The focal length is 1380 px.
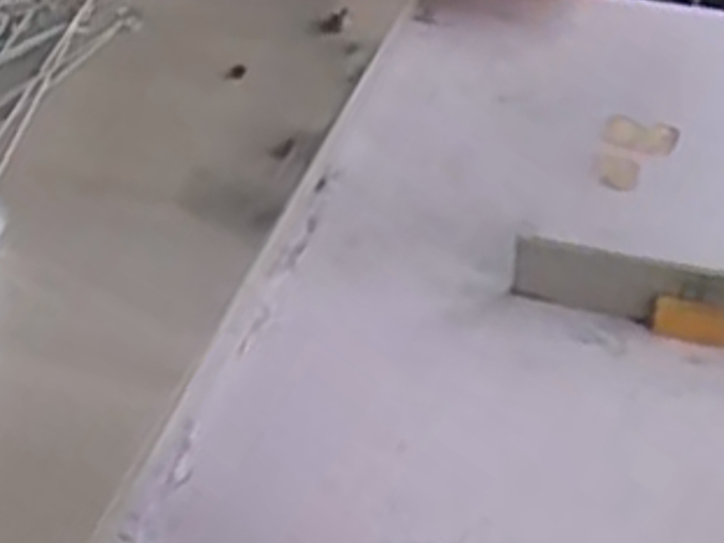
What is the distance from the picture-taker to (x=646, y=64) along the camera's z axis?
77.5 cm

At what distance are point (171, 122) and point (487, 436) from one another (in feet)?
0.85

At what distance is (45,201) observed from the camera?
701 mm

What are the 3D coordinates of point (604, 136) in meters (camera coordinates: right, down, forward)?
(0.130, -0.072, 0.741)

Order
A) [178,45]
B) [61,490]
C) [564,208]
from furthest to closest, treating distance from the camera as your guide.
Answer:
[178,45] → [564,208] → [61,490]

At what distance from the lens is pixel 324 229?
70.8cm

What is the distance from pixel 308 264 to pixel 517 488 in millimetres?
168

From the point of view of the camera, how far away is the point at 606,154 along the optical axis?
2.399ft

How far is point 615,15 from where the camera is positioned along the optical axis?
80.2 centimetres

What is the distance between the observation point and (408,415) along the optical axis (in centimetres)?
61.6

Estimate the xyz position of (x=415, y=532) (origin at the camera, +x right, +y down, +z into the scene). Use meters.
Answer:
(0.022, 0.107, 0.577)

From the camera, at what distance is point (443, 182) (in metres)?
0.73

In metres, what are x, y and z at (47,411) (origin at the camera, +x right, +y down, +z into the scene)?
(-0.136, 0.060, 0.597)

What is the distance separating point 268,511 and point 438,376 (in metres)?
0.10

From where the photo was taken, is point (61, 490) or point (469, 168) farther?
point (469, 168)

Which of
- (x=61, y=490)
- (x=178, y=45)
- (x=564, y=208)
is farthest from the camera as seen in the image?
(x=178, y=45)

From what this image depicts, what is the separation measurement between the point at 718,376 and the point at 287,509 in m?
0.20

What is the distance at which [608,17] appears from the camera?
2.627 feet

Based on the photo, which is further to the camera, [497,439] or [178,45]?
[178,45]

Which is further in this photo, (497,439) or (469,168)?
(469,168)

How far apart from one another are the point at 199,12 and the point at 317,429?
0.996ft

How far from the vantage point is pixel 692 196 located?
0.71 metres

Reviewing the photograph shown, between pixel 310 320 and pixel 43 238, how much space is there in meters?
0.14
